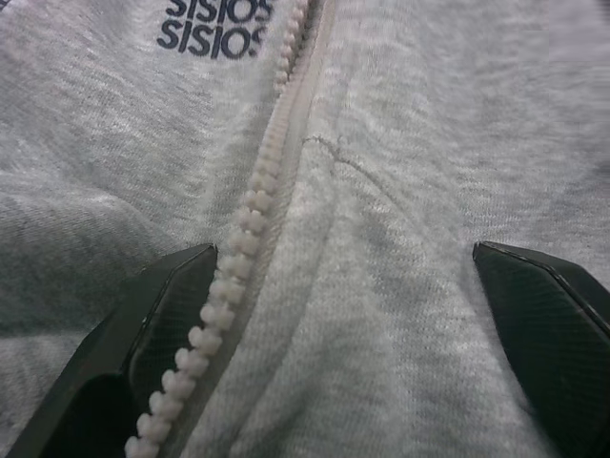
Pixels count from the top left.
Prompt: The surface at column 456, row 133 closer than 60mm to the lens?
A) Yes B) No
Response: B

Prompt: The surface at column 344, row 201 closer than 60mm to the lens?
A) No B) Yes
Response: A

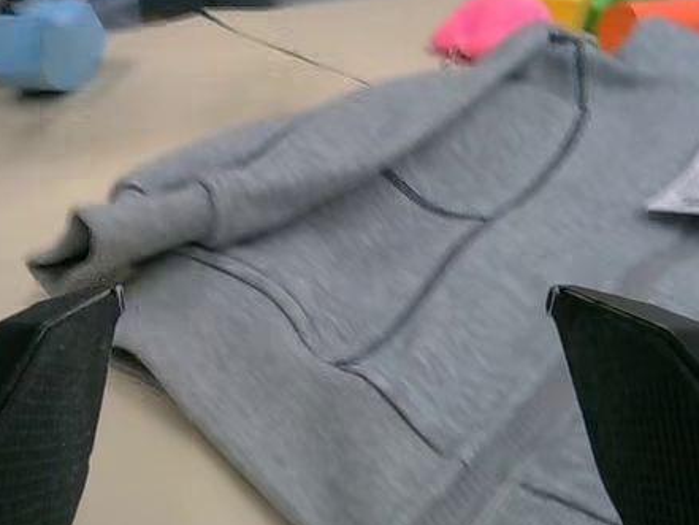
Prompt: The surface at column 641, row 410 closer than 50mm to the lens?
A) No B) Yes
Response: A

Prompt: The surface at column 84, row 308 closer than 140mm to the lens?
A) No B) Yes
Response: B

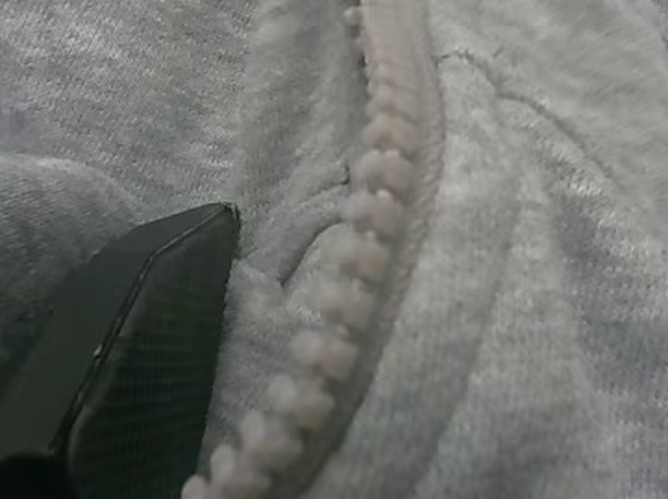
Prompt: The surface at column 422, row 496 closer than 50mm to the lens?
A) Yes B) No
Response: B

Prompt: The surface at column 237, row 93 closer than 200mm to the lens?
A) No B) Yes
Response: B

